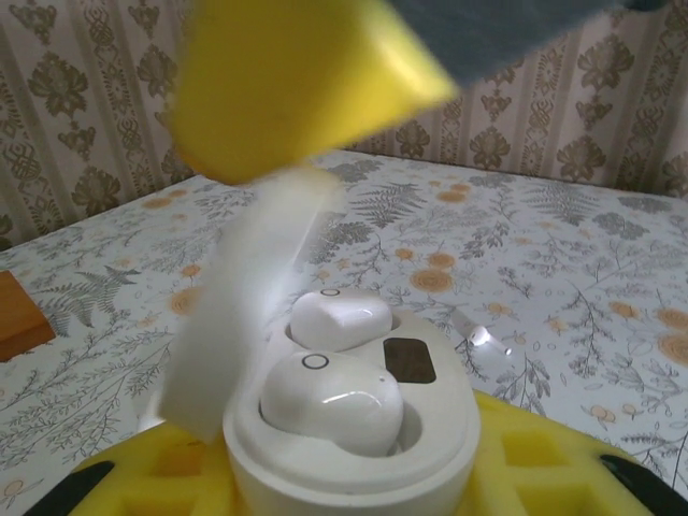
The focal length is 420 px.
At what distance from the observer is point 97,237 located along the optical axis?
499 millimetres

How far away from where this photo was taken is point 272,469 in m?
0.052

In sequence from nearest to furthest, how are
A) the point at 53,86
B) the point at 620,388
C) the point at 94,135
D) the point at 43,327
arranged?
the point at 620,388, the point at 43,327, the point at 53,86, the point at 94,135

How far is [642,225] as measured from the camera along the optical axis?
1.605 feet

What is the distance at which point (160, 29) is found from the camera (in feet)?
1.950

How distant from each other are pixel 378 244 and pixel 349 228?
0.054 metres

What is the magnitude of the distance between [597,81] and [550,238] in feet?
0.946

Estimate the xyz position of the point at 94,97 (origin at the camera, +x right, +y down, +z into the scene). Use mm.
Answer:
(-328, -209, 537)

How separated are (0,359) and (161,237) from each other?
212 mm

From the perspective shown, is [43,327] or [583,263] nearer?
[43,327]

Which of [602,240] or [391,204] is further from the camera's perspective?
[391,204]

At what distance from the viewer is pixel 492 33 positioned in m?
0.052

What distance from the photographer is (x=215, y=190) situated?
626mm

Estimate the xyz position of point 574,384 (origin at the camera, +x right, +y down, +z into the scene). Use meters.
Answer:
(0.155, 0.086, 0.283)

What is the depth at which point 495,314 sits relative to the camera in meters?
0.353

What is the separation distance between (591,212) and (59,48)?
67.9cm

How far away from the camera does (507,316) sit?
349 millimetres

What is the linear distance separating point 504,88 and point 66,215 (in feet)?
2.165

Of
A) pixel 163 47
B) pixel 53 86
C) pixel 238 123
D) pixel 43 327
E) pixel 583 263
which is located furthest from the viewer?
pixel 163 47

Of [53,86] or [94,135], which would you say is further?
[94,135]

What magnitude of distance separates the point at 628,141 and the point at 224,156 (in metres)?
0.707

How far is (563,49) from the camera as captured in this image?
59.3 cm

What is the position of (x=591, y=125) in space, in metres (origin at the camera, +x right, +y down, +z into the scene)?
(0.364, -0.199, 0.618)
